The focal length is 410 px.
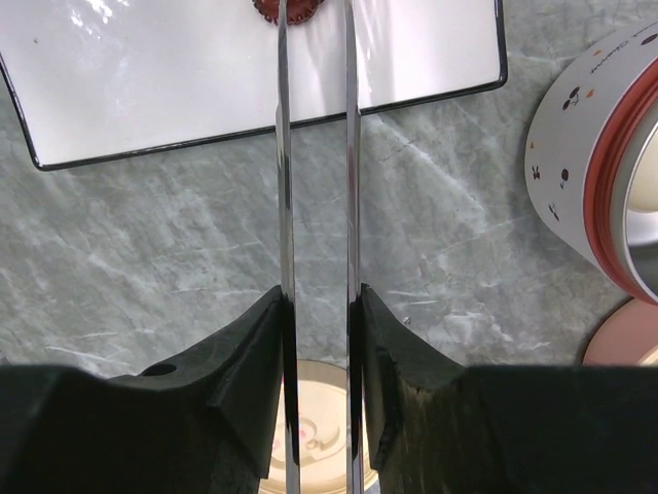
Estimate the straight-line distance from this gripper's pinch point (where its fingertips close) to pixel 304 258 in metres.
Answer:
0.08

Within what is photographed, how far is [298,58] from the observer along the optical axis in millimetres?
176

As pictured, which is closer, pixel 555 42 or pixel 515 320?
pixel 555 42

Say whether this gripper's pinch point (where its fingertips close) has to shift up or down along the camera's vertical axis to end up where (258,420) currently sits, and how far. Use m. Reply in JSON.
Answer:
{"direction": "down", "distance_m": 0.022}

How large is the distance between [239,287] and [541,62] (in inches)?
7.79

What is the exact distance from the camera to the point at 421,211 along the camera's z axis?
221mm

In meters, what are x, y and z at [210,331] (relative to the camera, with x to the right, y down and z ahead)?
(-0.079, 0.054, 0.252)

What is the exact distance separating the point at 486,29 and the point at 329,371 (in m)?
0.20

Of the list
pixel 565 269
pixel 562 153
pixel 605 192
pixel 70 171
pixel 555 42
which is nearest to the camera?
pixel 605 192

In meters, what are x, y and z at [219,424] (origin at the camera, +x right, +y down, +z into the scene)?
(-0.019, 0.029, 0.065)

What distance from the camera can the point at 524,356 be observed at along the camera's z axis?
0.850ft

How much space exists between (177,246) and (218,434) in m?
0.18

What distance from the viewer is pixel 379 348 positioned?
8.8 centimetres

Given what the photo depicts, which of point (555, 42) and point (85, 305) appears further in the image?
point (85, 305)

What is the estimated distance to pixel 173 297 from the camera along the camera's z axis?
0.24m

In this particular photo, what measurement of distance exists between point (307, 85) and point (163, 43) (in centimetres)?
6.5

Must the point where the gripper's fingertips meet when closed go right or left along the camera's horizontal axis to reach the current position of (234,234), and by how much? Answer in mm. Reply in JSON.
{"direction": "left", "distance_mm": 52}

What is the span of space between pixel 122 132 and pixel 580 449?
20.5 centimetres

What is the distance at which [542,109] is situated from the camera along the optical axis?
0.616 ft

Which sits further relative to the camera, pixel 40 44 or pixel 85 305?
pixel 85 305

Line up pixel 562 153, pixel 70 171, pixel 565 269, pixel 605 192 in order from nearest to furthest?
pixel 605 192 → pixel 562 153 → pixel 70 171 → pixel 565 269

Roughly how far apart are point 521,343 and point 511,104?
0.480ft

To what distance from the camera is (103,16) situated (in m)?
0.17

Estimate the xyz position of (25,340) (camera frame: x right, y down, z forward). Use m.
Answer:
(-0.199, 0.061, 0.255)

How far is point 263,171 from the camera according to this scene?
8.35 inches

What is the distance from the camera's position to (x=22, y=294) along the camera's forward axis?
24.2 cm

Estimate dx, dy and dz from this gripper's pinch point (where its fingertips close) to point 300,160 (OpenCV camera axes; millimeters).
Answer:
(-13, -62, 61)
